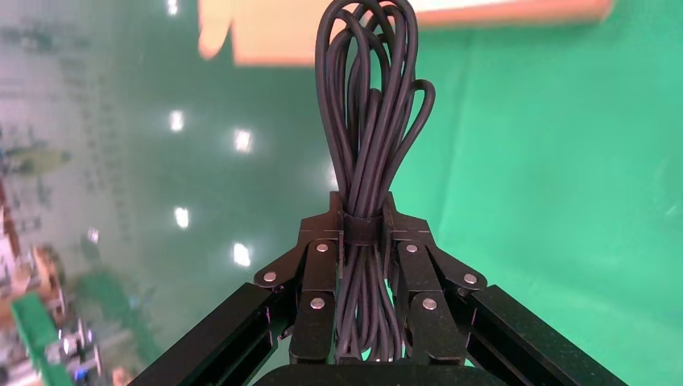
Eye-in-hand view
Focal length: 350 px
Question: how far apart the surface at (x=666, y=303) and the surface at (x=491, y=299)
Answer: about 267 millimetres

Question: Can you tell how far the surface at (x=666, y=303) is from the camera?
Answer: about 264 millimetres

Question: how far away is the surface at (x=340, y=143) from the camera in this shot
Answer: about 149 millimetres

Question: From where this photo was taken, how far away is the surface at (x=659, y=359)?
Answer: about 276 millimetres

